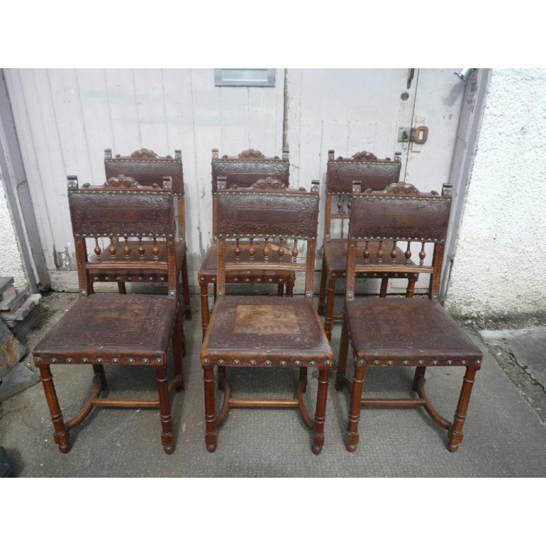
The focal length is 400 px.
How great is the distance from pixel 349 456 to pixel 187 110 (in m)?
2.58

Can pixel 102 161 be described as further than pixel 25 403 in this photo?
Yes

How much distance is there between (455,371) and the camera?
108 inches

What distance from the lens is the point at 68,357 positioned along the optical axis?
1.77 m

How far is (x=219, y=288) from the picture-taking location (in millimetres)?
2193

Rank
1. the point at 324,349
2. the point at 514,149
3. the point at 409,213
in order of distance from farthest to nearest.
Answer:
the point at 514,149, the point at 409,213, the point at 324,349

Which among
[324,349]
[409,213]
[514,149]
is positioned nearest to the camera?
[324,349]

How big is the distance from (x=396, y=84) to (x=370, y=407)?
2.28m

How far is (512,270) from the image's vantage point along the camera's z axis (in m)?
3.20

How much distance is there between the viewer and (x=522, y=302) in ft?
10.9

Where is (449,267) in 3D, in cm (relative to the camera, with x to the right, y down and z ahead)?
(141, -4, 322)

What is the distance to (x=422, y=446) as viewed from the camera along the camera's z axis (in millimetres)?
2107

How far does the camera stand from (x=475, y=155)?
2.85 metres

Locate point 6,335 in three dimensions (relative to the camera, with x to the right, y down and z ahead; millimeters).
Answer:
(-1719, 403, 2604)

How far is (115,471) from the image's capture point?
194cm

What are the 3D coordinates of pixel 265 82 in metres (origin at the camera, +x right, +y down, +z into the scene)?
(-0.06, -1.39, 2.95)

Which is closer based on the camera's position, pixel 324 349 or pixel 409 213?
pixel 324 349

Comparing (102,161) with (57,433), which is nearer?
(57,433)

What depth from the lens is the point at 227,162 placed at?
9.03 feet

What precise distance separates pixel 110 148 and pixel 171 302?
1.56 meters

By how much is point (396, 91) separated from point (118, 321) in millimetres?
2517

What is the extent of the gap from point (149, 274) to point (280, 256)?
2.70ft

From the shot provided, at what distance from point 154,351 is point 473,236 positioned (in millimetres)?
2507
